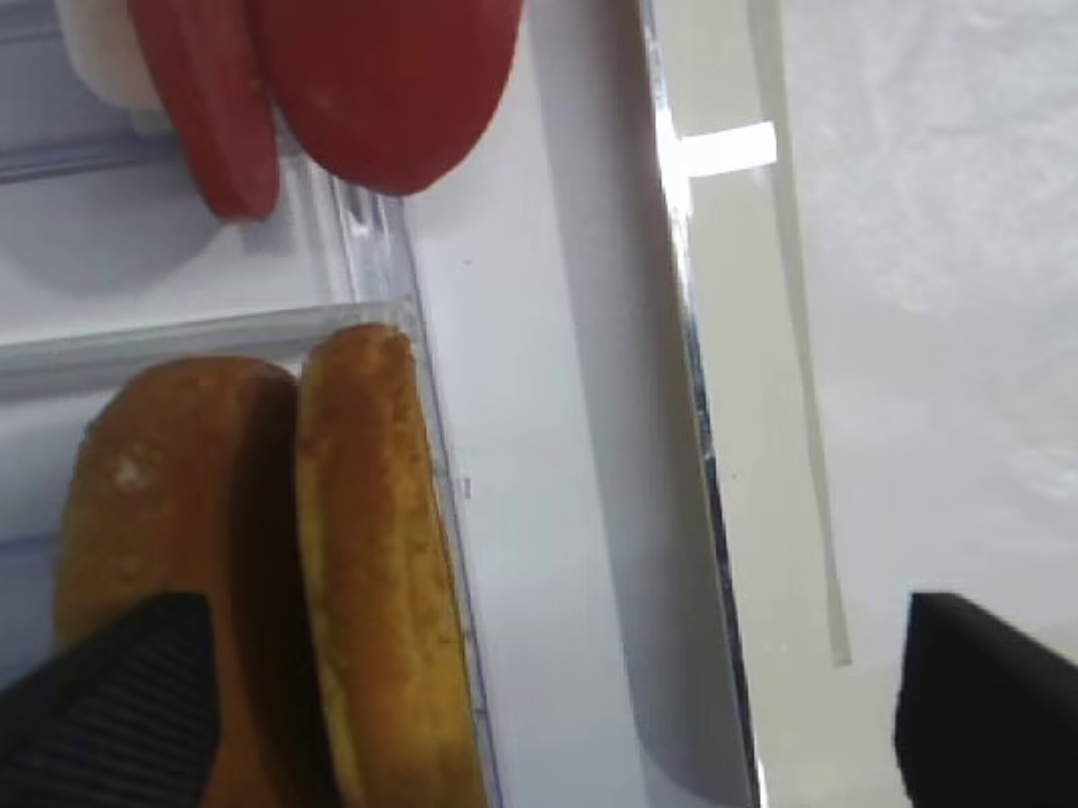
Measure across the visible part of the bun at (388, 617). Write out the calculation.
Actual size ≈ 1.9 cm
Edges: (313, 629), (460, 607)
Size in pixels = √((460 - 313)² + (629 - 607)²) = 149 px
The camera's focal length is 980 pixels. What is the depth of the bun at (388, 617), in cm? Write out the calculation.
Depth = focal length · actual size / size in pixels = 980 · 1.9 / 149 = 12.5 cm
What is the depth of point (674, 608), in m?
0.238
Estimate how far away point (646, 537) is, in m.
0.235
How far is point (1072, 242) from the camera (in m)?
0.236
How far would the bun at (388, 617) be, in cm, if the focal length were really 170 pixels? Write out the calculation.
Depth = focal length · actual size / size in pixels = 170 · 1.9 / 149 = 2.2 cm
